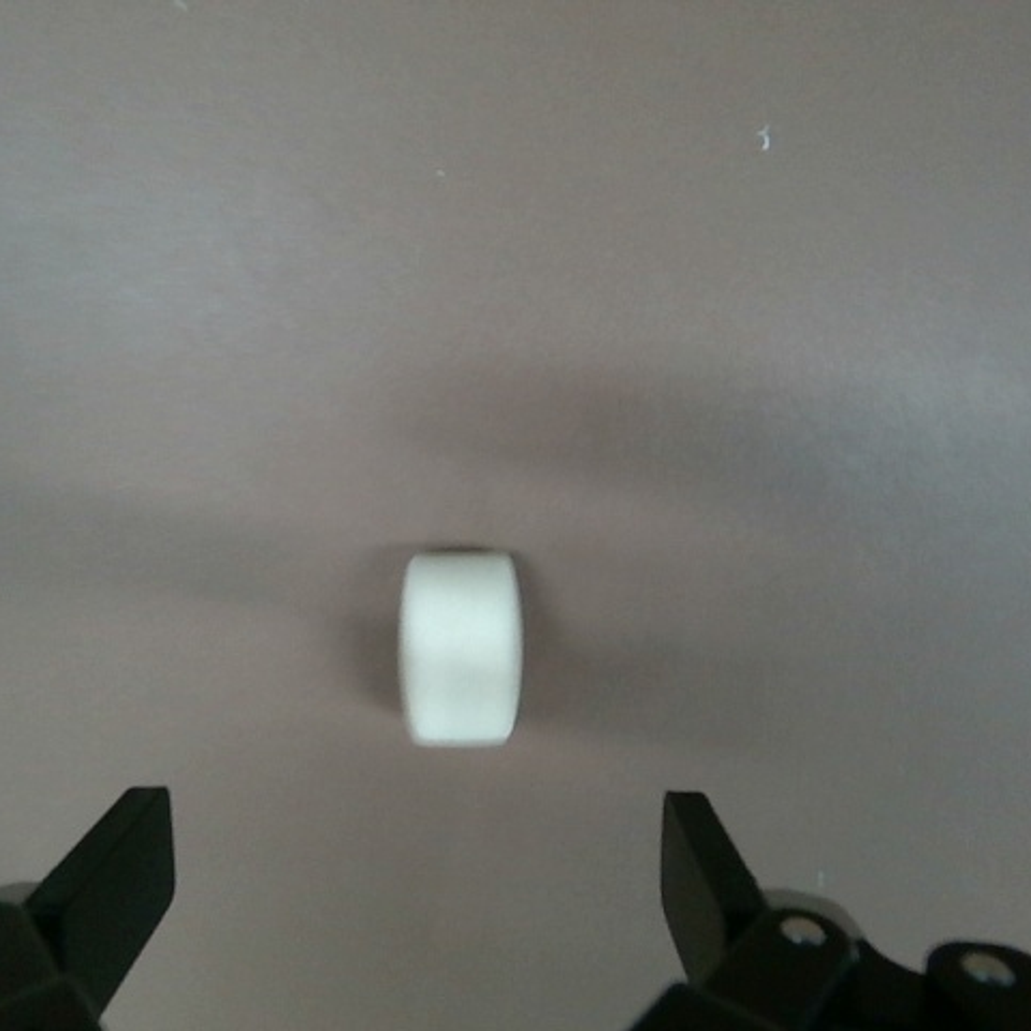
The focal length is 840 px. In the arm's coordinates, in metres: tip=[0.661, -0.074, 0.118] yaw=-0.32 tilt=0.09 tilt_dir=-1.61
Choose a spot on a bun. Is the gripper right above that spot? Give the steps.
Bun: pixel (462, 647)
Where the gripper would land: (427, 681)
Error right in the picture ~ 0.011 m
Error up in the picture ~ 0.011 m
Picture right, in the arm's axes = (cos(yaw), sin(yaw)) = (cos(-0.32), sin(-0.32)) = (0.949, -0.315)
Picture up, in the arm's axes = (-sin(yaw), cos(yaw)) = (0.315, 0.949)
Move = error right * picture right + error up * picture up = 0.011 * (0.949, -0.315) + 0.011 * (0.315, 0.949) = (0.014, 0.007) m
Target = tip + move = (0.661, -0.074) + (0.014, 0.007) = (0.675, -0.067) m
Length of the move = sqrt(0.014**2 + 0.007**2) = 0.016 m
Lined up (within 0.02 m)? 0.016 < 0.02, so yes
